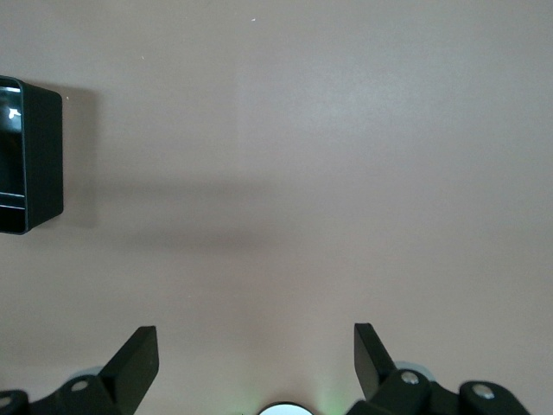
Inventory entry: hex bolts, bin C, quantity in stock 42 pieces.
- Compute the depth of point x=276, y=261 in camera coordinates.
- 64 centimetres.
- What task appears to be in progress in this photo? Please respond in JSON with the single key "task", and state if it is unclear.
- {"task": "unclear; nothing is visibly being held or moved"}
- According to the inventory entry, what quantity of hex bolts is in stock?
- 42 pieces
- What's the distance from my viewpoint to the box located at x=39, y=156?
- 54 centimetres.
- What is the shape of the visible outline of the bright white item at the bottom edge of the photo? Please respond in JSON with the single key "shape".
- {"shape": "curved, like the top of a circle"}
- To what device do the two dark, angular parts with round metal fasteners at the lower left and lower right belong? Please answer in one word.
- Gripper
